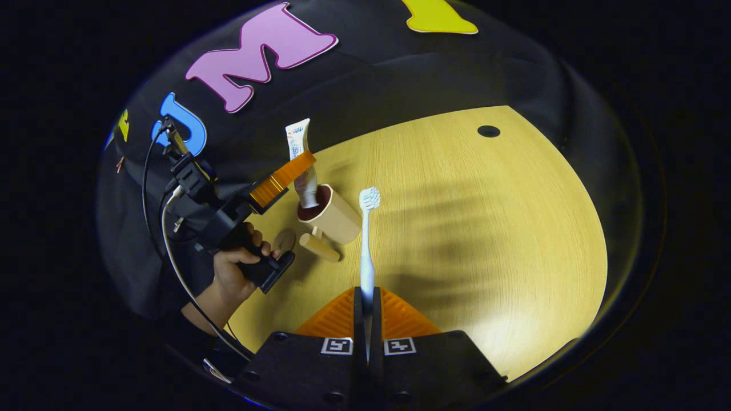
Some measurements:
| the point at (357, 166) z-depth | 17.8 inches |
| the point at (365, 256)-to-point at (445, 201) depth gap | 5.7 inches |
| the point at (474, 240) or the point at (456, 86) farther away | the point at (456, 86) |
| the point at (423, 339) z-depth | 2.4 inches |
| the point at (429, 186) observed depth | 12.4 inches |
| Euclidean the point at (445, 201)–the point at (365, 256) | 8.1 inches |
